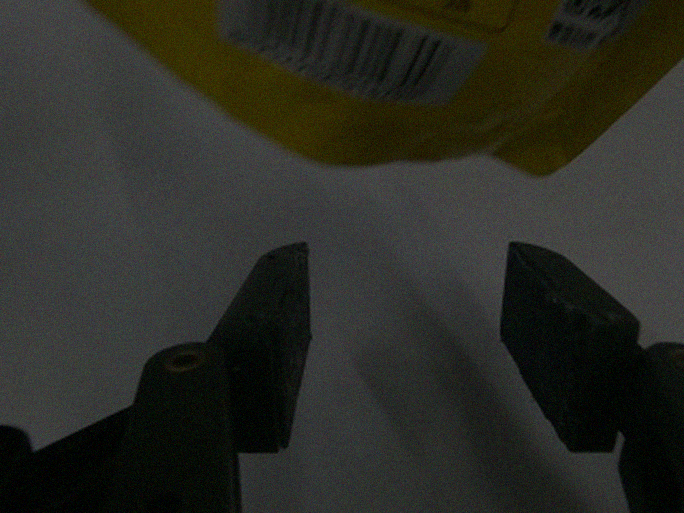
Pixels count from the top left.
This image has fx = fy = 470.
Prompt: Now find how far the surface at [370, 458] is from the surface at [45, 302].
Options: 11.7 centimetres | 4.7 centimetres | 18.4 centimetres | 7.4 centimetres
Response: 11.7 centimetres

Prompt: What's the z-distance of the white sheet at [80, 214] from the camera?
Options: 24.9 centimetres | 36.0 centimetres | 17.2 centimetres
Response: 17.2 centimetres

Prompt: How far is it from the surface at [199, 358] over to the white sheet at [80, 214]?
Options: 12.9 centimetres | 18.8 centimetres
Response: 12.9 centimetres

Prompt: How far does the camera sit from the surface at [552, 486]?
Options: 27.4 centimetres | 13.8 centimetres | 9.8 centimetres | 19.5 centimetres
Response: 9.8 centimetres

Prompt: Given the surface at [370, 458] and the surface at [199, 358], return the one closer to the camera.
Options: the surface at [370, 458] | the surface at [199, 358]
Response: the surface at [199, 358]

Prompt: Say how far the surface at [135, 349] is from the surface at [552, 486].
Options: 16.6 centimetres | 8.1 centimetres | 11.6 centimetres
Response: 11.6 centimetres

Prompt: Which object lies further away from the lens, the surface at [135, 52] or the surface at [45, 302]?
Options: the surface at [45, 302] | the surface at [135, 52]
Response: the surface at [135, 52]

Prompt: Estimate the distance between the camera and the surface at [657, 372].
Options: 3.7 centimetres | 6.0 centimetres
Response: 6.0 centimetres

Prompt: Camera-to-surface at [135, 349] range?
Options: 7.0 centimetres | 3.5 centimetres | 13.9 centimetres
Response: 13.9 centimetres

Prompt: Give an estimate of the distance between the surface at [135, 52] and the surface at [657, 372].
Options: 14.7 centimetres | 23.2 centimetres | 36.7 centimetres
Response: 23.2 centimetres

